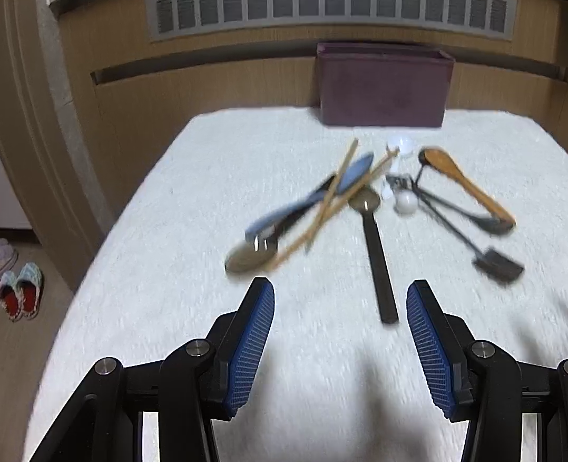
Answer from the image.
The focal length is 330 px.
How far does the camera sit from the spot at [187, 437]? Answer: About 6 cm.
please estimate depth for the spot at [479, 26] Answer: About 35 cm.
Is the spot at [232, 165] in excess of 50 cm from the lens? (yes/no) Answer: No.
